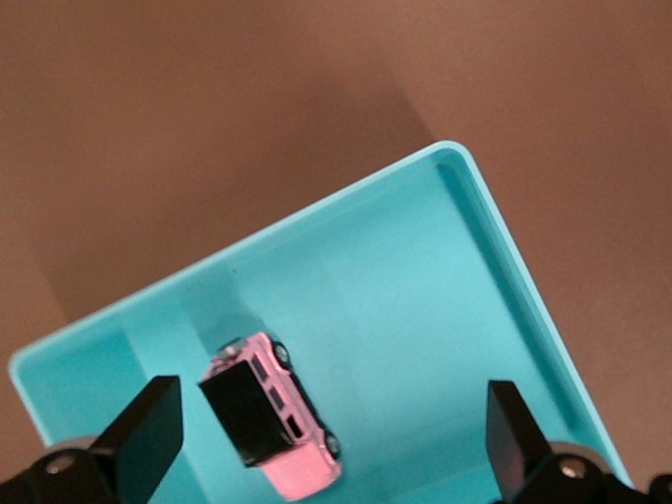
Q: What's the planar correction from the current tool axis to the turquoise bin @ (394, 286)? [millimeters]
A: 29 millimeters right; 31 millimeters down
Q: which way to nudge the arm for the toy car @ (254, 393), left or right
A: left
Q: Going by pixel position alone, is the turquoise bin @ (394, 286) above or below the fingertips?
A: above
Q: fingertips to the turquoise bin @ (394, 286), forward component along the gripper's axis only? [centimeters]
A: approx. 22.5 centimeters
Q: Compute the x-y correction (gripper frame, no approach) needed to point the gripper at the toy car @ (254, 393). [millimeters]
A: 69 millimeters left; 94 millimeters down
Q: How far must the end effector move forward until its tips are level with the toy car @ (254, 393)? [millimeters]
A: approx. 184 millimeters
